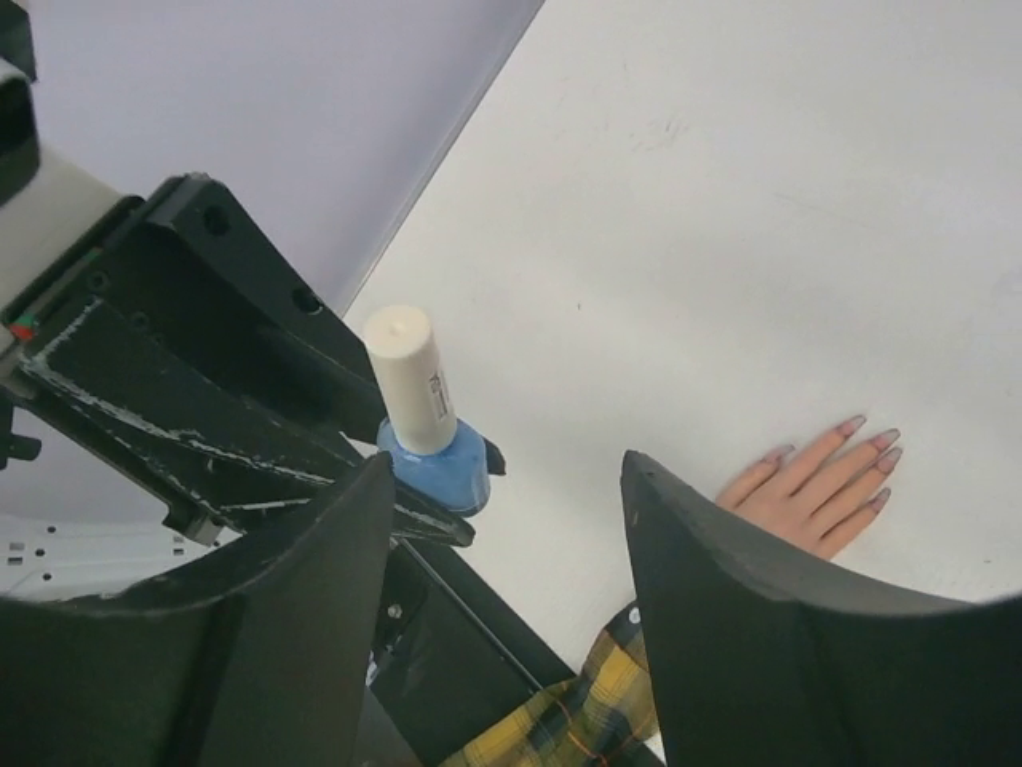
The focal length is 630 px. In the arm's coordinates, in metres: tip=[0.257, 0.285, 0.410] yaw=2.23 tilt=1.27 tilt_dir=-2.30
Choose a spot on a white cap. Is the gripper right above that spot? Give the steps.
White cap: pixel (400, 339)
Where the gripper would land: (766, 563)
Error right in the image ≈ -0.007 m
Error up in the image ≈ 0.021 m
Image right, in the arm's axes = (cos(yaw), sin(yaw)) = (cos(2.23), sin(2.23)) = (-0.612, 0.790)
Image up, in the arm's axes = (-sin(yaw), cos(yaw)) = (-0.790, -0.612)
Move = error right × image right + error up × image up = -0.007 × (-0.612, 0.790) + 0.021 × (-0.790, -0.612) = (-0.012, -0.018) m
New position = tip + move = (0.257, 0.285) + (-0.012, -0.018) = (0.245, 0.267) m
Distance to move = √((-0.012)² + (-0.018)²) = 0.022 m
Lined up (within 0.02 m)? 0.022 ≥ 0.02, so no
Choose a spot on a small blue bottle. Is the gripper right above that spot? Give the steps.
Small blue bottle: pixel (438, 451)
Where the gripper would land: (766, 563)
Error right in the image ≈ -0.025 m
Error up in the image ≈ 0.007 m
Image right, in the arm's axes = (cos(yaw), sin(yaw)) = (cos(2.23), sin(2.23)) = (-0.612, 0.790)
Image up, in the arm's axes = (-sin(yaw), cos(yaw)) = (-0.790, -0.612)
Move = error right × image right + error up × image up = -0.025 × (-0.612, 0.790) + 0.007 × (-0.790, -0.612) = (0.010, -0.024) m
New position = tip + move = (0.257, 0.285) + (0.010, -0.024) = (0.267, 0.261) m
Distance to move = √(0.010² + (-0.024)²) = 0.026 m
Lined up (within 0.02 m)? 0.026 ≥ 0.02, so no
